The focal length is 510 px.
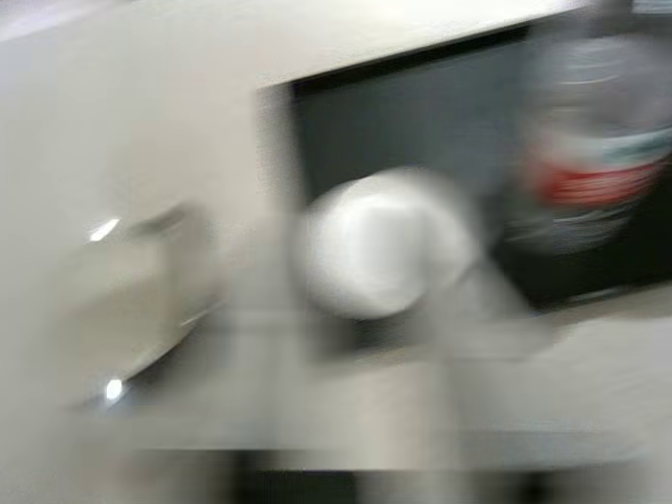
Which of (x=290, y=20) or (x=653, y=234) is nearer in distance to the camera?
(x=653, y=234)

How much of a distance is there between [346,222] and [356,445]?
150mm

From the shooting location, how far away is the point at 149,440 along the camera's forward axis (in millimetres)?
316

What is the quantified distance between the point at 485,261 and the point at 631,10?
0.558 feet

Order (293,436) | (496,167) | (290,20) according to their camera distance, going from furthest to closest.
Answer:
(290,20) → (496,167) → (293,436)

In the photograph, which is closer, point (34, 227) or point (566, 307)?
point (566, 307)

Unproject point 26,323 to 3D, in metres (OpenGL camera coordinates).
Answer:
(-0.236, -0.055, -0.369)

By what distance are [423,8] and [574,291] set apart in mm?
298

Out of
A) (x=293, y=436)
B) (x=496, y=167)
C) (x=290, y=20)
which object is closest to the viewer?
(x=293, y=436)

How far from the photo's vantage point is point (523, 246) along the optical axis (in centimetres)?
34.3

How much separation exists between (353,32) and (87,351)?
0.358 meters

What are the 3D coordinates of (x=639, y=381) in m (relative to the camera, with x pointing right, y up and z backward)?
(0.174, -0.075, -0.298)

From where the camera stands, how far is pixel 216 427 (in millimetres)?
315

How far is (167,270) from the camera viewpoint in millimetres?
376

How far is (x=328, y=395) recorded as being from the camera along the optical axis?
1.039ft

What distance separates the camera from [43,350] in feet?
1.169

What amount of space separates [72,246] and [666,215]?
434mm

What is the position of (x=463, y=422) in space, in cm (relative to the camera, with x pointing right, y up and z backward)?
(7.5, -10.1, -29.9)

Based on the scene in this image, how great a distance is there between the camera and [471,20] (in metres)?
0.454

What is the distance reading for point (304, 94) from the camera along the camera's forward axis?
44.0cm

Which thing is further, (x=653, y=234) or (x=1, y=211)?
(x=1, y=211)

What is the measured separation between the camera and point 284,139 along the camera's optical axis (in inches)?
16.54

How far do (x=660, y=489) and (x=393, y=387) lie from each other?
0.484ft
